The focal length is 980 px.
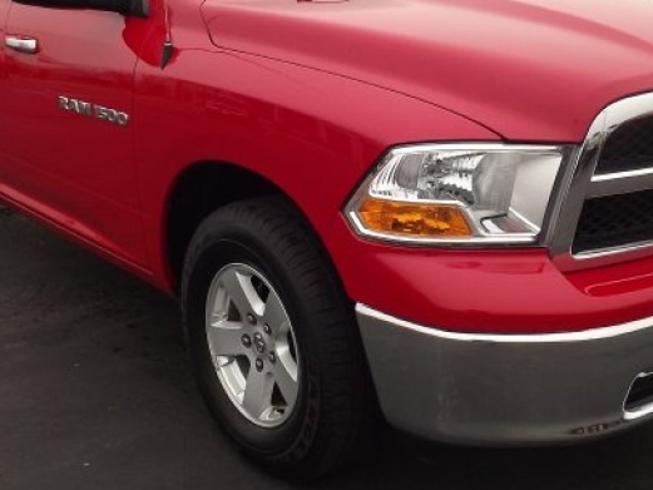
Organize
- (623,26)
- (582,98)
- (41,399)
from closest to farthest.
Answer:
(582,98) → (623,26) → (41,399)

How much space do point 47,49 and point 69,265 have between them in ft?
5.55

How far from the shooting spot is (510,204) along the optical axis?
2301 millimetres

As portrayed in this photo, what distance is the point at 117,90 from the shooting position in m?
3.25

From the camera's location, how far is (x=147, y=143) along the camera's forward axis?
124 inches

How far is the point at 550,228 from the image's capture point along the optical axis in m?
2.29

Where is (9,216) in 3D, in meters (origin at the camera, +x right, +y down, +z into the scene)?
(-1.96, -0.18, 6.13)

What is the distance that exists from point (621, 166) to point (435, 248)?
0.51 metres

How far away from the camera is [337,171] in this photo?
243cm

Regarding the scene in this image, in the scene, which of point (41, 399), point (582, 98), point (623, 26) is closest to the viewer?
point (582, 98)

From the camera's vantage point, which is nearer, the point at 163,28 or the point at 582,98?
the point at 582,98

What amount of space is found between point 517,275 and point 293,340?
742mm

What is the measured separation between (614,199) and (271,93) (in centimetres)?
94

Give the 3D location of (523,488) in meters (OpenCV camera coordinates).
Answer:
(0.58, 0.72, 2.93)

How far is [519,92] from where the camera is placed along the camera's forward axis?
2.34m

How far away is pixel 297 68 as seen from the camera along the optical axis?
263 centimetres

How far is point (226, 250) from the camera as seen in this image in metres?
2.87

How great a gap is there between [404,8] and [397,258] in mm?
959

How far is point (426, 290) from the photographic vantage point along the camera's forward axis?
7.44 ft

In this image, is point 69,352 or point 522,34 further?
point 69,352

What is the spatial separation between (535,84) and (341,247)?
618 mm

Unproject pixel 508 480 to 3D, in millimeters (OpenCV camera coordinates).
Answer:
(545, 705, 2969)

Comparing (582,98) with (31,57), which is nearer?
(582,98)
